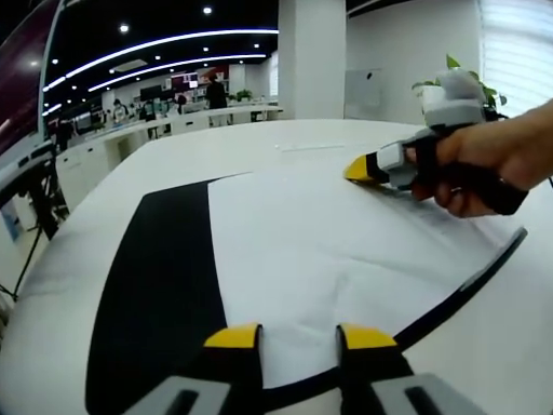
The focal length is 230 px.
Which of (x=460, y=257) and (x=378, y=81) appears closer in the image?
(x=460, y=257)

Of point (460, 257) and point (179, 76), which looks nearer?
point (460, 257)

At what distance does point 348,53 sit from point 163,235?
166.97 inches

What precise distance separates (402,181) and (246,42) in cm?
722.7

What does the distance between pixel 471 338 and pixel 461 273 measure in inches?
2.18

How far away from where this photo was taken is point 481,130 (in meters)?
0.117

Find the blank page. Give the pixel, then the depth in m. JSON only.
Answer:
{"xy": [308, 244], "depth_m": 0.183}

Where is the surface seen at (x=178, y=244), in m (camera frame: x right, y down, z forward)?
(-0.093, 0.034, 0.200)

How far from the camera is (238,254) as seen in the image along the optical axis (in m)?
0.180

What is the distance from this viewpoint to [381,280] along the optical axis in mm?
137

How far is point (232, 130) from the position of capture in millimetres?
833

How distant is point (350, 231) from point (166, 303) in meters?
0.161

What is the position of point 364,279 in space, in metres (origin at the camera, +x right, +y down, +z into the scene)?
(0.059, 0.049, 0.141)

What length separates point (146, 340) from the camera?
0.109 m

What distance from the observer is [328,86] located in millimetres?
2637

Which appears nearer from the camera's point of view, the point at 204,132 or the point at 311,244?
the point at 311,244

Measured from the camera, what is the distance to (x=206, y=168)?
40.5 cm

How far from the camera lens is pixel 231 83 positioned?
626.9cm
